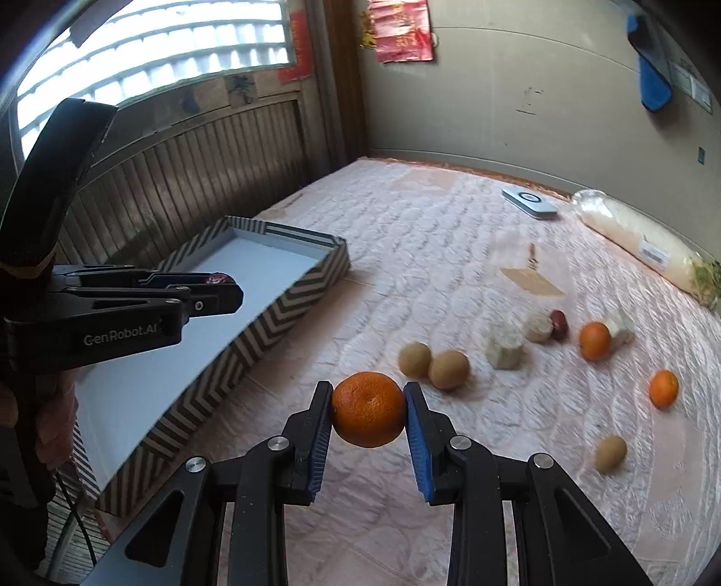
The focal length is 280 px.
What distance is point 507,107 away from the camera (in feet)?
1.535

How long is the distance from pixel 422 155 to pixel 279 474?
32.85 inches

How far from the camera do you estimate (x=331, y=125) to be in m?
0.630

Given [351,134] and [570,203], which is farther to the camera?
[351,134]

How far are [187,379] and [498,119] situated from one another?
0.809 metres

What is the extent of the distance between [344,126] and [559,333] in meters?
0.746

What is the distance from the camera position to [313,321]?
0.236 metres

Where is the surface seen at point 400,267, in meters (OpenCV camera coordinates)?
(0.039, -0.054, 0.277)

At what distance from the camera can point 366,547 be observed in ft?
0.379

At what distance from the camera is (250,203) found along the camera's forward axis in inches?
21.00

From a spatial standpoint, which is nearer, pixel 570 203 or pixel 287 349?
pixel 287 349

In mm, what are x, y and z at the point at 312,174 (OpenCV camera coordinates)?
(-130, -388, 660)

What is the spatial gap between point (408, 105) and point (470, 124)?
18.0 cm

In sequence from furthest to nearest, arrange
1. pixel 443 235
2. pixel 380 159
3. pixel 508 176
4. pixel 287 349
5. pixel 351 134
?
pixel 351 134 > pixel 380 159 > pixel 508 176 > pixel 443 235 > pixel 287 349

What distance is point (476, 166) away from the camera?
2.067ft

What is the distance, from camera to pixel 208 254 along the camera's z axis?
13.58 inches

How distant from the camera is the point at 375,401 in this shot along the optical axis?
0.336ft

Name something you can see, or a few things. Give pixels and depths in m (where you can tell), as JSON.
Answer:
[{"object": "wrapped white radish", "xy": [639, 243]}, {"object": "orange tangerine", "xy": [368, 408], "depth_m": 0.101}, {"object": "tray", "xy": [288, 288], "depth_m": 0.212}]
